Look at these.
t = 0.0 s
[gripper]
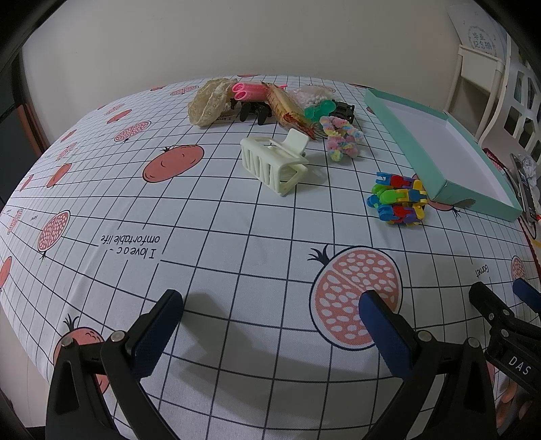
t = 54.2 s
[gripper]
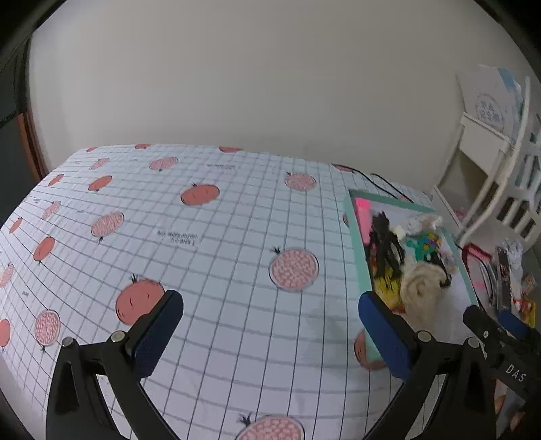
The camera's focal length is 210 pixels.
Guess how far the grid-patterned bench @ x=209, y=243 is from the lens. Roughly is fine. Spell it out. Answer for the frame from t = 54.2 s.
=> twenty-eight centimetres
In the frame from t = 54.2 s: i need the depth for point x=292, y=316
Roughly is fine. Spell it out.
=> twenty-two centimetres
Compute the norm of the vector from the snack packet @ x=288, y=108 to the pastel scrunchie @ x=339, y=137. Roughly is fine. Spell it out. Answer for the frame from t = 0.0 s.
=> eight centimetres
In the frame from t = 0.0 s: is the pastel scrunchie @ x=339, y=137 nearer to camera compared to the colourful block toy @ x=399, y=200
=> no
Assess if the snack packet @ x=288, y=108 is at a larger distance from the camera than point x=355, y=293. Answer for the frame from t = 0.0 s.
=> yes
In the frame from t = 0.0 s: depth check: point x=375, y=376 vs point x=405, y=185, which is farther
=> point x=405, y=185
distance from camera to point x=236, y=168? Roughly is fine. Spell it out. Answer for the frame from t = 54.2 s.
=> forty-three centimetres
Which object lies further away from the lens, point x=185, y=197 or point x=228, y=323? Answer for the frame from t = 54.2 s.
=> point x=185, y=197
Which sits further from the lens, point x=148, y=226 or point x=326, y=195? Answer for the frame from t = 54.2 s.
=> point x=326, y=195
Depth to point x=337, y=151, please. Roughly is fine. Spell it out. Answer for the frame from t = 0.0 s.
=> nineteen centimetres
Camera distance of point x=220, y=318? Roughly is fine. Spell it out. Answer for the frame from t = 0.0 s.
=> eleven centimetres
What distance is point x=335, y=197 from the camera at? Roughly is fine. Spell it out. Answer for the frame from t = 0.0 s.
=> sixteen centimetres
